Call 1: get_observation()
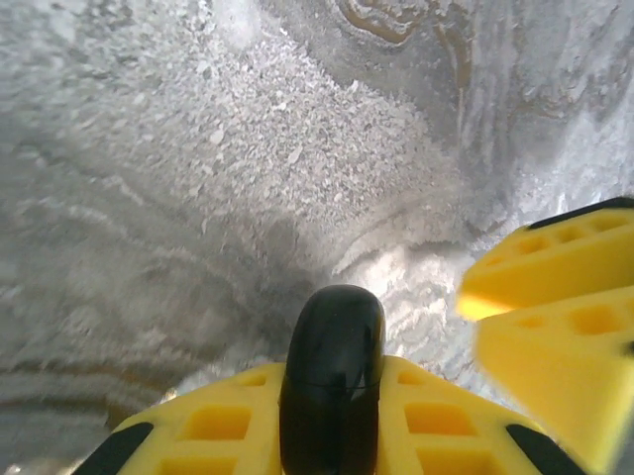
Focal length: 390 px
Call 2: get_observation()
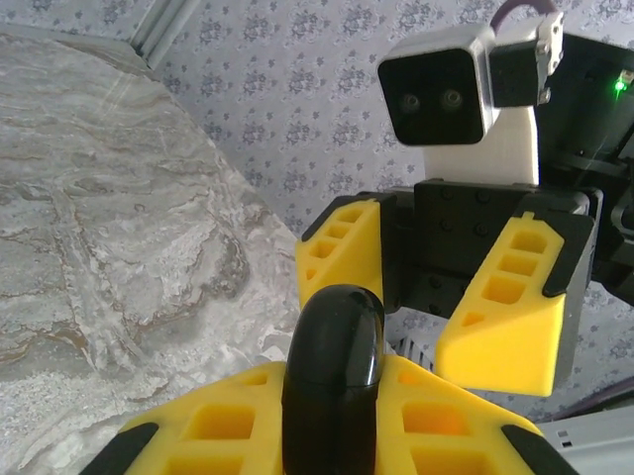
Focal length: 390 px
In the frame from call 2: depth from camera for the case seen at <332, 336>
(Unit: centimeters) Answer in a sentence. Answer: The case seen at <332, 336> is at a depth of 7.8 cm.
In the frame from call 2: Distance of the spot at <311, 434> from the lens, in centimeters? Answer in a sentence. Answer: Relative to the camera, the spot at <311, 434> sits at a depth of 7.2 cm.
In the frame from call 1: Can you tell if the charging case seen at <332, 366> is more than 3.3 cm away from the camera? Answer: Yes.
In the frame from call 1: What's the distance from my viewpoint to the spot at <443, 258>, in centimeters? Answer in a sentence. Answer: In camera coordinates, the spot at <443, 258> has a depth of 16.6 cm.
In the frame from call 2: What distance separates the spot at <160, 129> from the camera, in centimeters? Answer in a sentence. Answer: The range from the camera to the spot at <160, 129> is 56.9 cm.
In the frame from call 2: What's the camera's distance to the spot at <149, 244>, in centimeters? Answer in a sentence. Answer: The spot at <149, 244> has a depth from the camera of 43.2 cm.
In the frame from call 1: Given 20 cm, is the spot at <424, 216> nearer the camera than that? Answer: Yes.
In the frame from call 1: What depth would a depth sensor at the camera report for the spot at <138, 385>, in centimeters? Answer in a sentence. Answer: The image puts the spot at <138, 385> at a depth of 8.9 cm.
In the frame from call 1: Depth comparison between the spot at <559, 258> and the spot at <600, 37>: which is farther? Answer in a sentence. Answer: When the spot at <559, 258> and the spot at <600, 37> are compared by camera distance, the farther is the spot at <600, 37>.
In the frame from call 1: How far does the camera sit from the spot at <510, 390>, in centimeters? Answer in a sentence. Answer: The spot at <510, 390> has a depth from the camera of 10.4 cm.
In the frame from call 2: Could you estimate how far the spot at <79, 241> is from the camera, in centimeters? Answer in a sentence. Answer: The spot at <79, 241> appears at a camera distance of 37.2 cm.
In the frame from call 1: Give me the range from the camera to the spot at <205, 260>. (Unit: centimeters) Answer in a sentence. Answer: The range from the camera to the spot at <205, 260> is 9.4 cm.
